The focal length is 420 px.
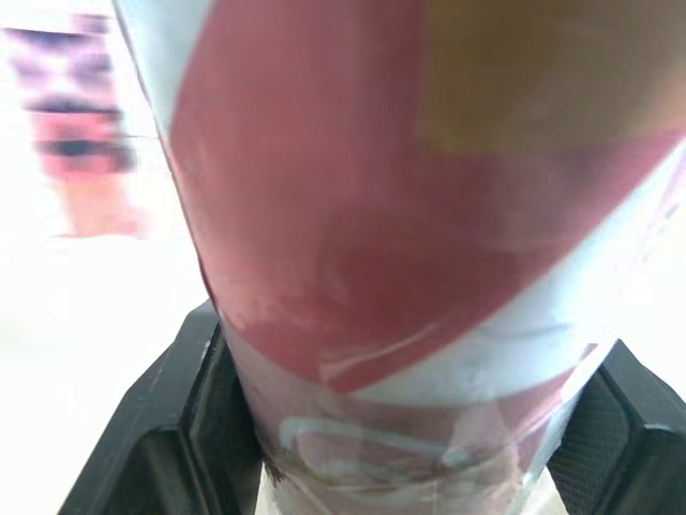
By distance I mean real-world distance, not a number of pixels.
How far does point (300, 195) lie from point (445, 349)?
29mm

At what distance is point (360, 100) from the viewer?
4.3 centimetres

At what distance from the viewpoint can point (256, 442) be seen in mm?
71

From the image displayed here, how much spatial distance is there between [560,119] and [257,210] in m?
0.036

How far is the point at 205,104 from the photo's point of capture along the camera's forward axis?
0.158 feet

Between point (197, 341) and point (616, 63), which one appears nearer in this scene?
point (616, 63)

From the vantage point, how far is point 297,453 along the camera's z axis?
63mm

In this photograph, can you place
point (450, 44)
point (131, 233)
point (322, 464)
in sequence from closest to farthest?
point (450, 44), point (322, 464), point (131, 233)

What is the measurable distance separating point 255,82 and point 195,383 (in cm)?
4.2

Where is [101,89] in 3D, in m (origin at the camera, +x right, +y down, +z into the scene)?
(-0.167, -0.114, 0.284)

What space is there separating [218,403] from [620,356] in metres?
0.064

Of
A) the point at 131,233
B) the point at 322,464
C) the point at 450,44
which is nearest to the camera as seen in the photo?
the point at 450,44

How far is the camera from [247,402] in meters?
0.067

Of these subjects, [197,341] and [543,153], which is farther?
[197,341]

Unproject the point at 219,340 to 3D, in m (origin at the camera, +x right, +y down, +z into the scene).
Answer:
(-0.020, 0.013, 0.067)

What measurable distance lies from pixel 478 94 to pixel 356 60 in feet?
0.041

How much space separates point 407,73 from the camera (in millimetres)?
41

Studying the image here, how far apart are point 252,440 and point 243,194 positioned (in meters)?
0.042

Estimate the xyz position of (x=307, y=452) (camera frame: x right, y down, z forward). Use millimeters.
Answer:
(-6, 29, 62)

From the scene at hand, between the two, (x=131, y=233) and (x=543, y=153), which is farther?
(x=131, y=233)

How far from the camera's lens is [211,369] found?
62 millimetres

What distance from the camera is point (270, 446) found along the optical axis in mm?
67

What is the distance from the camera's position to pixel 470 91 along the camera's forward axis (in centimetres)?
4.2
